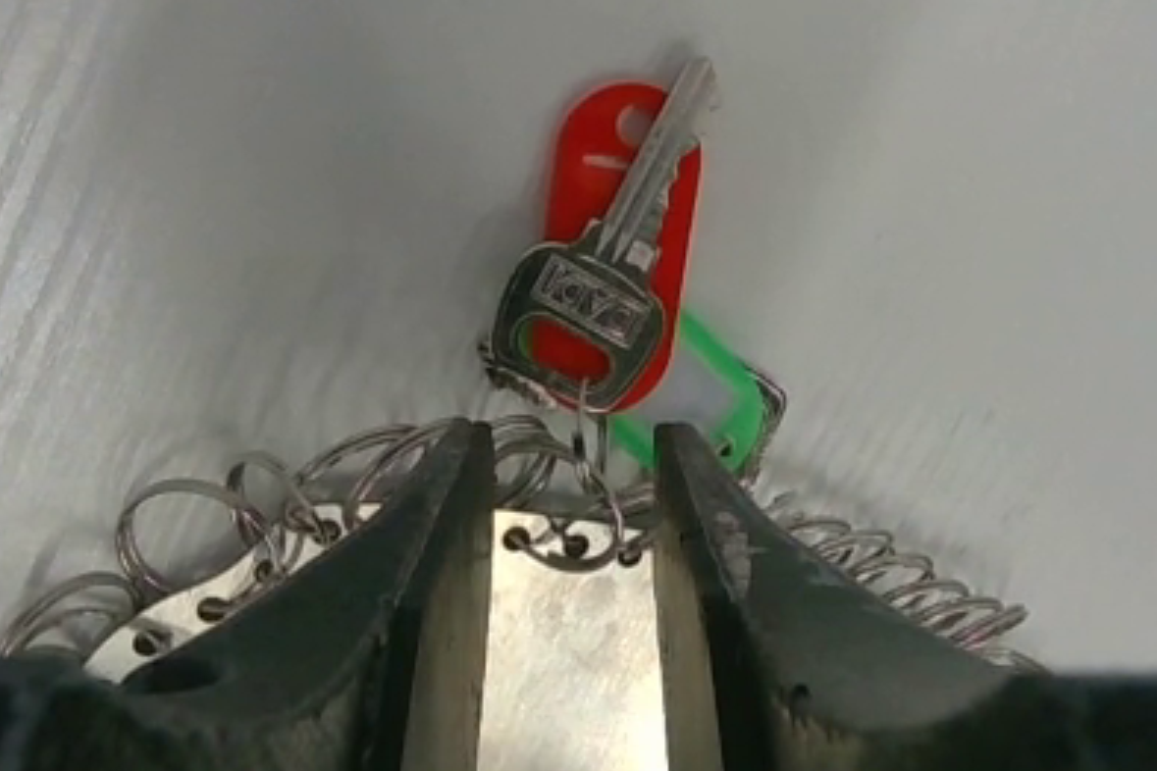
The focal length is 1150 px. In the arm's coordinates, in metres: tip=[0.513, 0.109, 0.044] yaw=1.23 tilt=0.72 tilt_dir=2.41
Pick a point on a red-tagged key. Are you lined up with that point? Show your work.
Red-tagged key: pixel (599, 136)
Going straight down, the gripper lands at: (525, 398)
Error right in the image ≈ 0.012 m
Error up in the image ≈ 0.038 m
Image right, in the arm's axes = (cos(yaw), sin(yaw)) = (cos(1.23), sin(1.23)) = (0.334, 0.942)
Image up, in the arm's axes = (-sin(yaw), cos(yaw)) = (-0.942, 0.334)
Move = error right × image right + error up × image up = 0.012 × (0.334, 0.942) + 0.038 × (-0.942, 0.334) = (-0.032, 0.024) m
Goal = tip + move = (0.513, 0.109) + (-0.032, 0.024) = (0.481, 0.133) m
Distance to move = √((-0.032)² + 0.024²) = 0.040 m
Lined up (within 0.02 m)? 0.040 ≥ 0.02, so no
